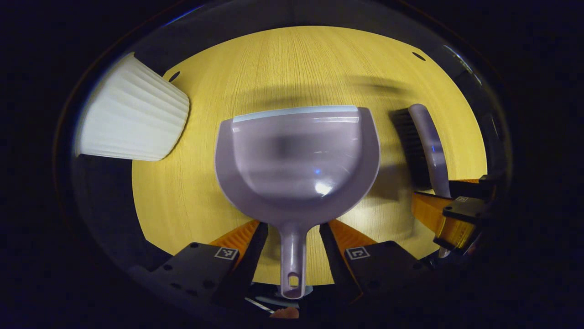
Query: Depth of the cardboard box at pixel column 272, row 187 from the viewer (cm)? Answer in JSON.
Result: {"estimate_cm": null}
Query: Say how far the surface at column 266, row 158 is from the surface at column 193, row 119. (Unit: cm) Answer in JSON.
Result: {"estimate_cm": 18}
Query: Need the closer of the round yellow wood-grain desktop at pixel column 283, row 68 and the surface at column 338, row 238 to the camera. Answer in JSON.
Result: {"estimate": "surface at column 338, row 238"}
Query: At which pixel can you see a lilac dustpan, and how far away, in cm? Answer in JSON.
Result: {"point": [296, 160], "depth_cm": 16}
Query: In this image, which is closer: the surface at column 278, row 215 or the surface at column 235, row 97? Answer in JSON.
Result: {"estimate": "surface at column 278, row 215"}
